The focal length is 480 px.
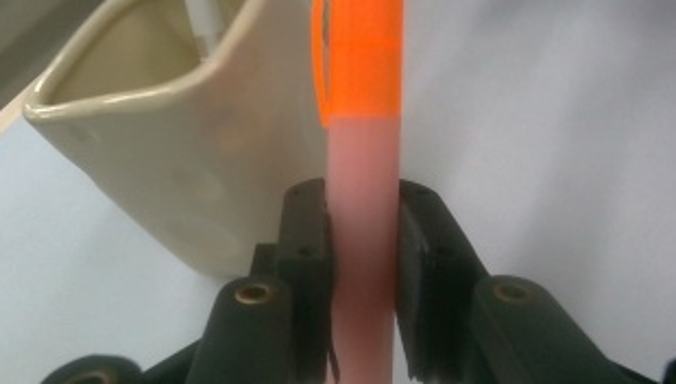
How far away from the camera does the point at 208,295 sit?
0.214 meters

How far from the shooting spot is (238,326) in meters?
0.061

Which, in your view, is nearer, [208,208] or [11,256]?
[208,208]

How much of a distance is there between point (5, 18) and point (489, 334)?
1656 mm

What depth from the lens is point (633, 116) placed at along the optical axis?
0.203 meters

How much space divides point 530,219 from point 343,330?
0.409 feet

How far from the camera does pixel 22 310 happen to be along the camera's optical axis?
0.806 feet

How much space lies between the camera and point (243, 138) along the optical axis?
13.3 centimetres

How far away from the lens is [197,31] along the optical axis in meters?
0.169

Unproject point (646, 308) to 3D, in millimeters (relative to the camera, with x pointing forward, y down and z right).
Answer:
(157, 38, 99)

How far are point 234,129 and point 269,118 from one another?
0.013 m

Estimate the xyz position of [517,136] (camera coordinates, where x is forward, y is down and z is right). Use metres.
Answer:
(0.216, -0.025, 0.080)

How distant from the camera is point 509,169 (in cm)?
20.7

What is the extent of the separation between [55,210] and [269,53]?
22.8 cm

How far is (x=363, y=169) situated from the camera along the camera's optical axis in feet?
0.261

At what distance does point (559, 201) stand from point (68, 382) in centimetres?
18.0

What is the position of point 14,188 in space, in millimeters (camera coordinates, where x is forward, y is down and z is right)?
(324, -2, -232)

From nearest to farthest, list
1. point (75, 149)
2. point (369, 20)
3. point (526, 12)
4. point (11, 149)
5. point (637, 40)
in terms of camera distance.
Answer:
point (369, 20) → point (75, 149) → point (637, 40) → point (526, 12) → point (11, 149)

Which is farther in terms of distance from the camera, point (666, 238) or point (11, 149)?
point (11, 149)

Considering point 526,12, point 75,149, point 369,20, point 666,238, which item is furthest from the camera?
point 526,12

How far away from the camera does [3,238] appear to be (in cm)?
29.2

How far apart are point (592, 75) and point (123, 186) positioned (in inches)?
8.19
